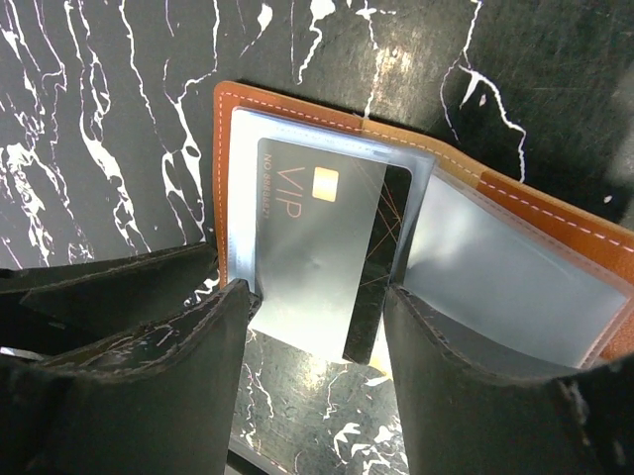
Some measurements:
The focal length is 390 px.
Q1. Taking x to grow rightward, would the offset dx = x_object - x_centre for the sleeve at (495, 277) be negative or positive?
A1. positive

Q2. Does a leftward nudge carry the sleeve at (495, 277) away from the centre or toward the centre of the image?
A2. toward the centre

